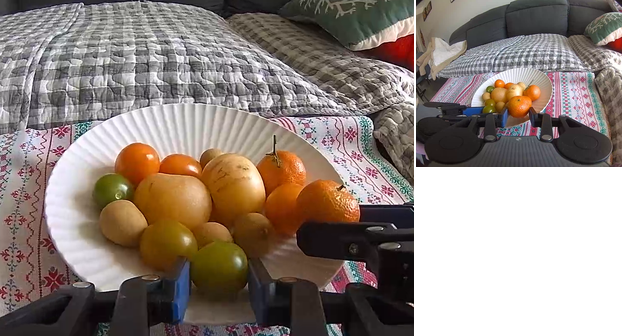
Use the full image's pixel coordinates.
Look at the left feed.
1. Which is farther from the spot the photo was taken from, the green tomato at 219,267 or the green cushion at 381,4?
The green cushion.
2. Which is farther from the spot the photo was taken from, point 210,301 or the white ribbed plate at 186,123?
The white ribbed plate at 186,123.
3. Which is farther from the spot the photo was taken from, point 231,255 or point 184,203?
Point 184,203.
